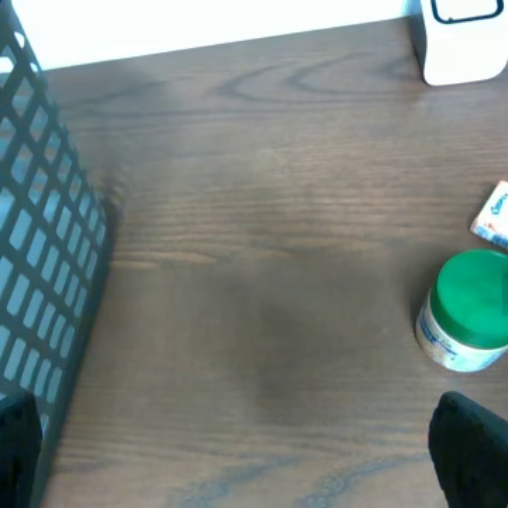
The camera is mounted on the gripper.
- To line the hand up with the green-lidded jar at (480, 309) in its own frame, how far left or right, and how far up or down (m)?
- right: 0.166 metres / down: 0.095 metres
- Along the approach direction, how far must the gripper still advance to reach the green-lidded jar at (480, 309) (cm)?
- about 18.8 centimetres
